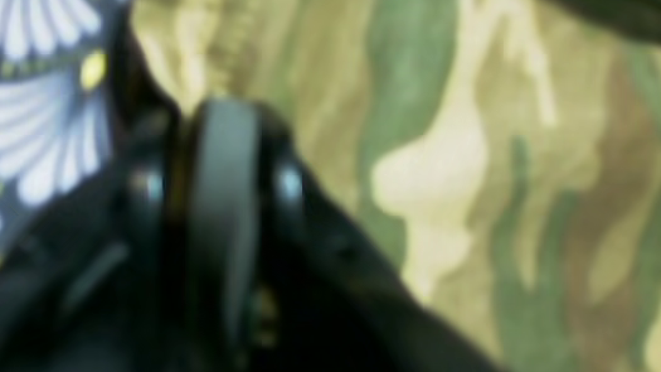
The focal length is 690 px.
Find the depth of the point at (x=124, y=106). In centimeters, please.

Roughly 11.5 cm from the viewpoint.

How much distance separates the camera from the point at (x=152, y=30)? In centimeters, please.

It's roughly 11.4 cm from the lens.

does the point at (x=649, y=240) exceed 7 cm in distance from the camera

Yes

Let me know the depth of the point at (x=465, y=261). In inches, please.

Depth: 5.1 in.

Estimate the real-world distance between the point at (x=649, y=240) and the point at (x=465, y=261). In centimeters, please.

That's roughly 4.0 cm.

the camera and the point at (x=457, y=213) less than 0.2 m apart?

Yes

